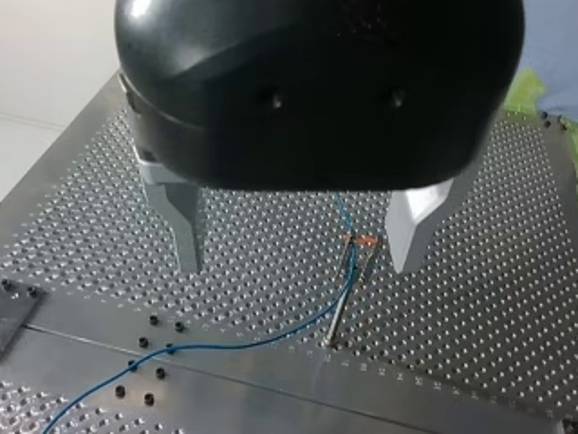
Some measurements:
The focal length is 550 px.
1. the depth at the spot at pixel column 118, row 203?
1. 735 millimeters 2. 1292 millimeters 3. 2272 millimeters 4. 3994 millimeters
1
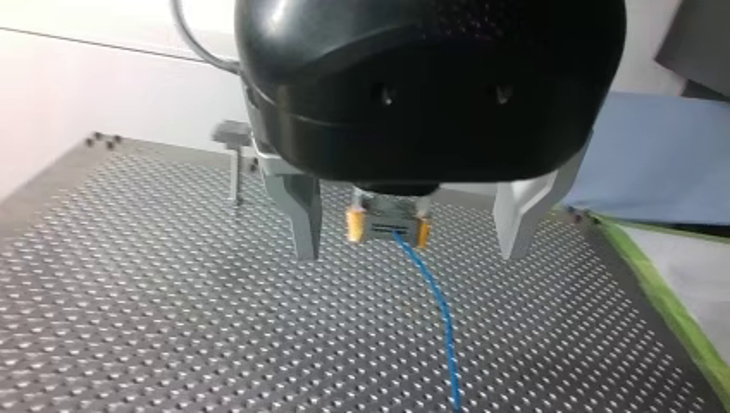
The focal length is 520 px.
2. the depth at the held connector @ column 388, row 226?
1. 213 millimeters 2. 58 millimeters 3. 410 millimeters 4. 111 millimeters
3
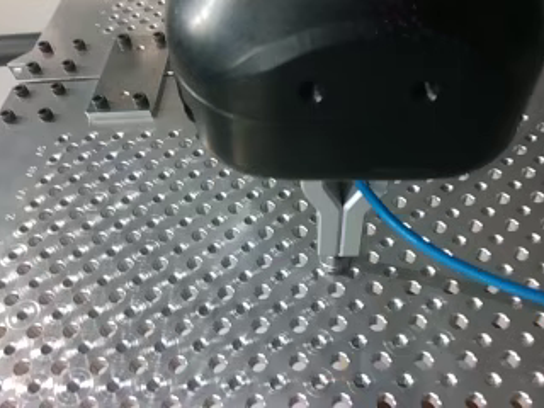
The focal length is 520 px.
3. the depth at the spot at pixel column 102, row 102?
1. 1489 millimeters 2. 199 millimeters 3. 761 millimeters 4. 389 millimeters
4
